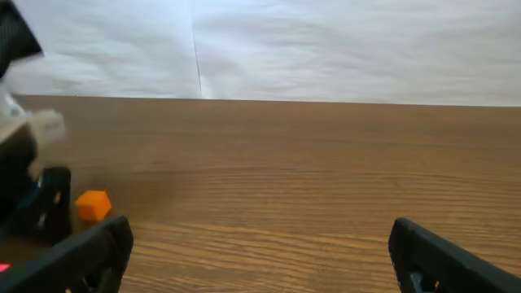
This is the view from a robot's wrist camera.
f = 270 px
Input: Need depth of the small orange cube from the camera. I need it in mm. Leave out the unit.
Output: 322
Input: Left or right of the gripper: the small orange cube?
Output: left
